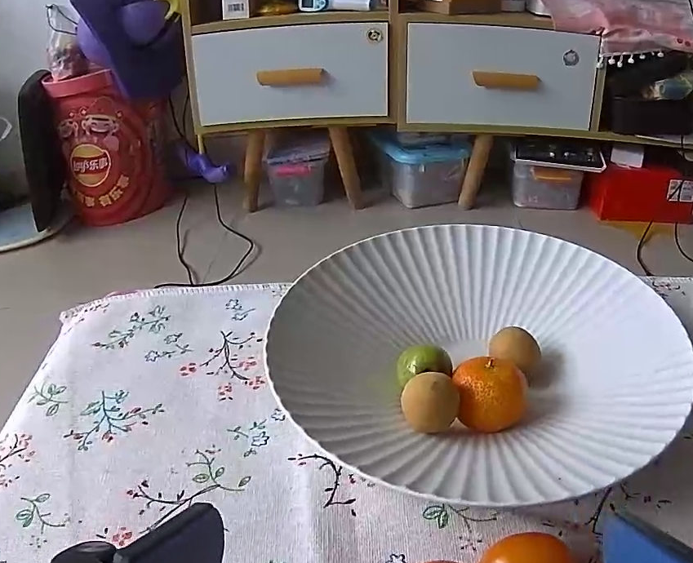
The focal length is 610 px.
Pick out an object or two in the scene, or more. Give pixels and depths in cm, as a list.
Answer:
- white ribbed bowl (595, 400): 26.7 cm
- green lime (422, 365): 27.6 cm
- flowered cloth (147, 403): 31.4 cm

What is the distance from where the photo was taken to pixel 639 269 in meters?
1.019

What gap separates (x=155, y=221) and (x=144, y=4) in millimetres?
455

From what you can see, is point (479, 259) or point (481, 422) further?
point (479, 259)

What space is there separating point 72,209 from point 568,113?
3.501ft

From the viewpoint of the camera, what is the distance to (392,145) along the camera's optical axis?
47.66 inches

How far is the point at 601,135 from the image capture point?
3.577ft

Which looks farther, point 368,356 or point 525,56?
point 525,56

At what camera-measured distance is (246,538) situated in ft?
0.779

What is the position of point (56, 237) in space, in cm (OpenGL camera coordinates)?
(-64.4, 11.6, -124.6)

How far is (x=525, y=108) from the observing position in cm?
107.9

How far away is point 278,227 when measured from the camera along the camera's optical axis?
119.2 cm

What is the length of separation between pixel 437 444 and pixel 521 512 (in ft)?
0.156

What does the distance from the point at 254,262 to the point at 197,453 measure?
0.819 meters

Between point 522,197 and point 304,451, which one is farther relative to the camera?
point 522,197

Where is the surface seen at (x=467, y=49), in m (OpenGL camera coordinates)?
(0.204, 0.422, -1.023)

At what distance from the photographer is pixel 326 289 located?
0.328 m

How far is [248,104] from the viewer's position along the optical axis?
109.6 cm
